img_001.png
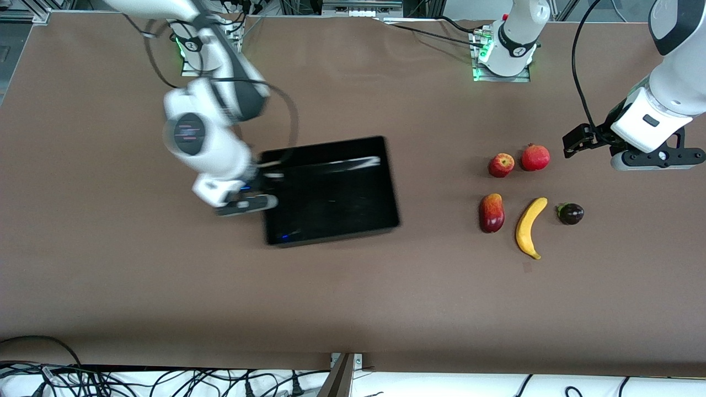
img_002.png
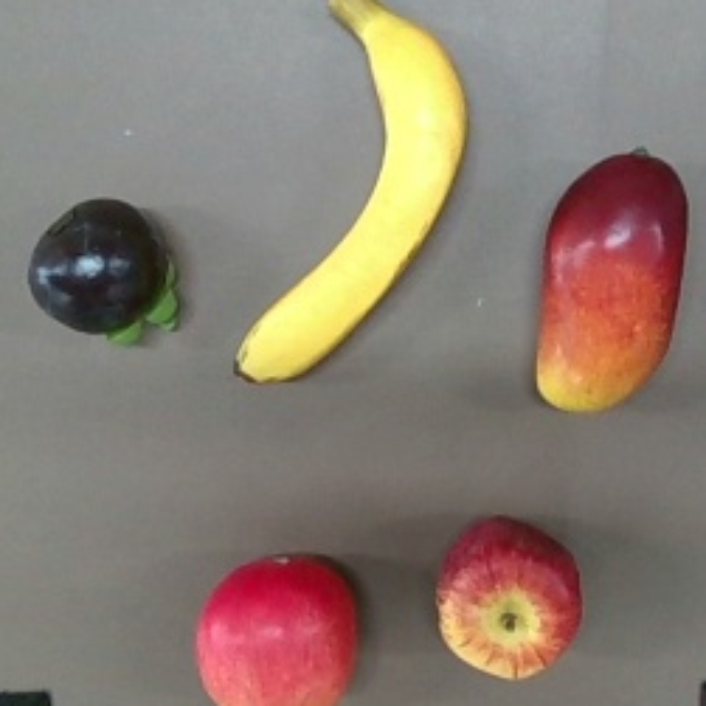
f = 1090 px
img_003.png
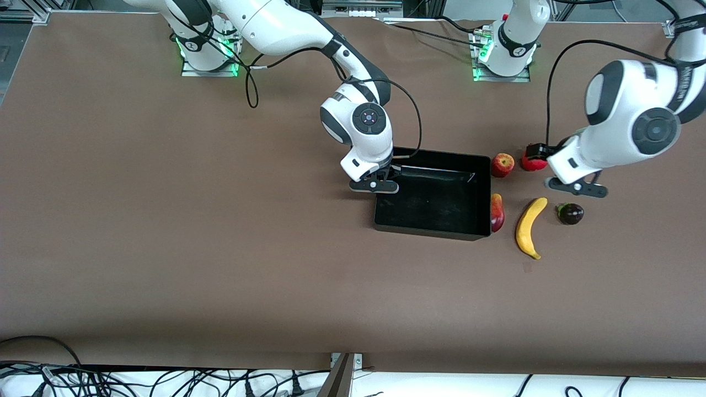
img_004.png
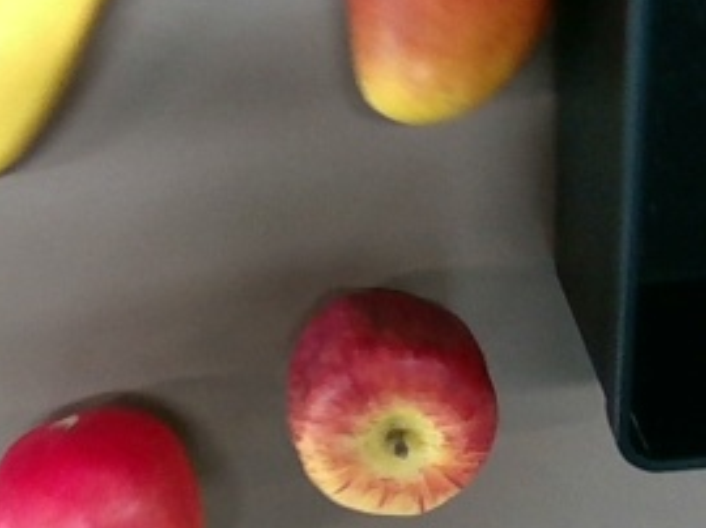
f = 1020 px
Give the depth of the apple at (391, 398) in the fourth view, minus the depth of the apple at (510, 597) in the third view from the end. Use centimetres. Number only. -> -18.2
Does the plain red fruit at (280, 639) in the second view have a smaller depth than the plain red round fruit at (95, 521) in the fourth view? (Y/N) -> N.
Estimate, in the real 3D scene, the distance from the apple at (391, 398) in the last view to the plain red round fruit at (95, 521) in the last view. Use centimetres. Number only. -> 10.5
